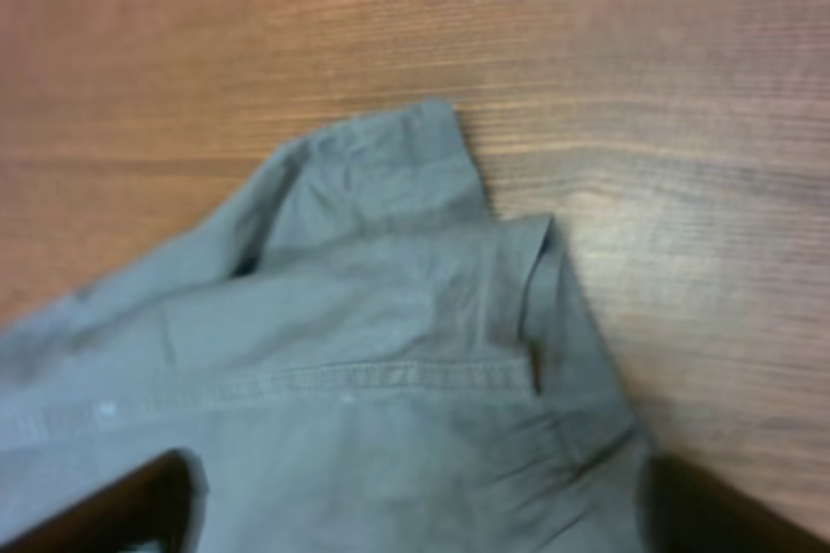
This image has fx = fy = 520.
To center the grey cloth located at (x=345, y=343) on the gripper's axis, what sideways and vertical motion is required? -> 0.035 m left, then 0.052 m down
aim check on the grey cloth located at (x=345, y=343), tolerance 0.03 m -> no
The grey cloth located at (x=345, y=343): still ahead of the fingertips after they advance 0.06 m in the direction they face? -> yes
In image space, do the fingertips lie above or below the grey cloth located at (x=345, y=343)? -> below
